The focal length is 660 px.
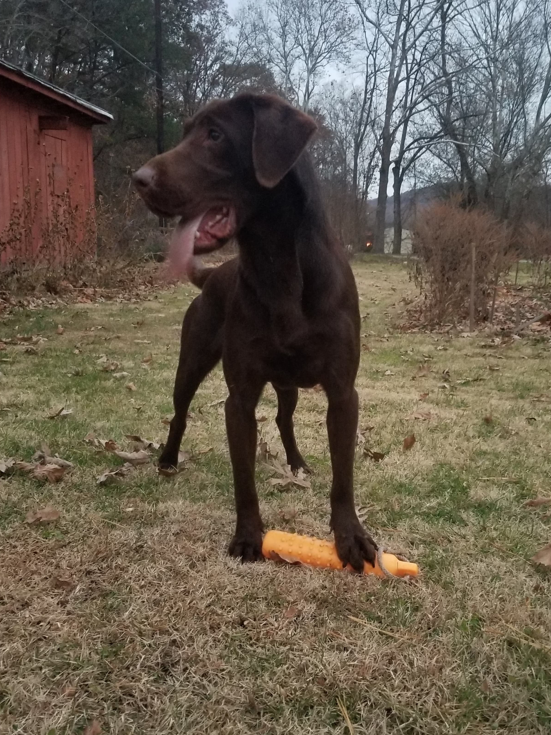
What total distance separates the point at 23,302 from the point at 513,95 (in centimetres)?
2220

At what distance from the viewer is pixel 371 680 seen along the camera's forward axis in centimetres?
171

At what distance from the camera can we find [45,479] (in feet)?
10.5

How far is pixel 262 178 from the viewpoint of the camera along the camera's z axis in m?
2.23

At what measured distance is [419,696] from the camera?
166 cm

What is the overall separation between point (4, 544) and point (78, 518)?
1.13 feet

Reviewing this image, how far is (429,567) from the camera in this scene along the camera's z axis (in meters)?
2.41

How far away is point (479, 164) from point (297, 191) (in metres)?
28.7

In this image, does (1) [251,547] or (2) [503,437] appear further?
(2) [503,437]

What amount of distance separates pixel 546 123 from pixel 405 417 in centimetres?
2497

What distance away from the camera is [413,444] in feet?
13.1

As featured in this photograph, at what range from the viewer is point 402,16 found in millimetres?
28219

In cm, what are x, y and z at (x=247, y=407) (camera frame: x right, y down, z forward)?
(-11, 15, 250)

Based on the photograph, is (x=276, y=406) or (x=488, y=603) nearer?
(x=488, y=603)

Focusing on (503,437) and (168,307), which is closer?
(503,437)

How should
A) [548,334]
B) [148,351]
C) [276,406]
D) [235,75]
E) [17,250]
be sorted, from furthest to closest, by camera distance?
1. [235,75]
2. [17,250]
3. [548,334]
4. [148,351]
5. [276,406]

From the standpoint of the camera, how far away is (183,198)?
2.28 metres

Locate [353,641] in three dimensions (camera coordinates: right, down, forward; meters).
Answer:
(0.23, 0.80, 1.89)

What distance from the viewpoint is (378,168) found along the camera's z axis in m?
34.7

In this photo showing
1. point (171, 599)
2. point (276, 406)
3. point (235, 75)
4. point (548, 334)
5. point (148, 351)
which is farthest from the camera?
point (235, 75)

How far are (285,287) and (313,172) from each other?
1.48 feet

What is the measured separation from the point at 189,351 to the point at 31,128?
36.0ft

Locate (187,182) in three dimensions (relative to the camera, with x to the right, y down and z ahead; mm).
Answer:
(-300, -629, 2292)
